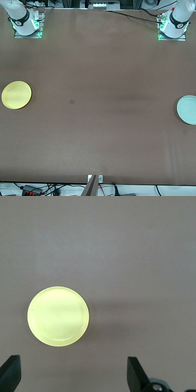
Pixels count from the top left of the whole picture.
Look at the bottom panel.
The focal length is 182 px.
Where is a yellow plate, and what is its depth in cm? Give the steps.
Pixel: (58, 316)
Edge pixels: (36, 295), (80, 338)
Apparent size = sqrt((80 - 36)^2 + (338 - 295)^2) = 62 px
True size ≈ 18.7 cm
Distance = focal length * true size / apparent size = 182 * 18.7 / 62 = 54.9 cm
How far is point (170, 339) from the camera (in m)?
0.583
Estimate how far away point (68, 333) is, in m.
0.567
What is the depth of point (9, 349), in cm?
57.2
